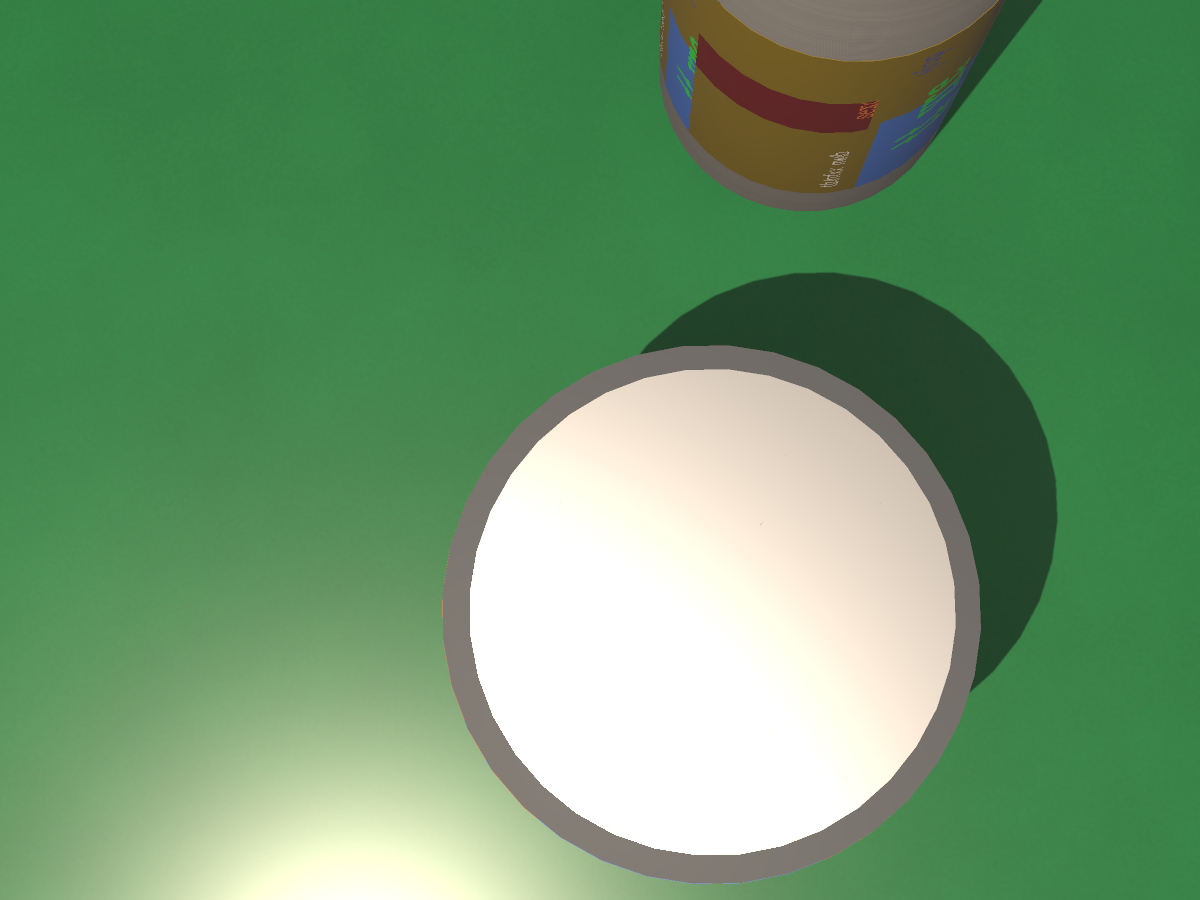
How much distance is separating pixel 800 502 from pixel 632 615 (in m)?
0.03

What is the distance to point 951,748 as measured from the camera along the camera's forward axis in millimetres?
426

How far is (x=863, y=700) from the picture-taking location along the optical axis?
0.32m

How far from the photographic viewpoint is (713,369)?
324 millimetres

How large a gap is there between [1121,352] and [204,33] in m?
0.18

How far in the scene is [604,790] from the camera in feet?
1.04

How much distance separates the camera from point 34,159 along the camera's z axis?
44.1cm

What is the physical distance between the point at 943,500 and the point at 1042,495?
11.3 centimetres

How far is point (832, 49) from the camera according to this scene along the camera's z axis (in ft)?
1.11

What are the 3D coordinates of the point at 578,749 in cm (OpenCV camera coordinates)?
(-0.3, 4.0, 31.8)

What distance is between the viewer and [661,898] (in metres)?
0.42

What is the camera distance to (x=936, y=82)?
1.209 ft

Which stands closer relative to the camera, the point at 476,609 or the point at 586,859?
the point at 476,609

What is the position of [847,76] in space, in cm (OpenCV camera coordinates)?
(3.7, -5.5, 35.0)

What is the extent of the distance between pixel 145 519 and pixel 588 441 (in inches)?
5.42

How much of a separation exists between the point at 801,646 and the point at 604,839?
3.7 cm

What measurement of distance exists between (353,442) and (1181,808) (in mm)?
164

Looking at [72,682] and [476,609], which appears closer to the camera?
[476,609]

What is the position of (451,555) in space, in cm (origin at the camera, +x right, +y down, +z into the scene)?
(-2.0, 1.5, 32.5)

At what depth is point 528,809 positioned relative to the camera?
0.32m
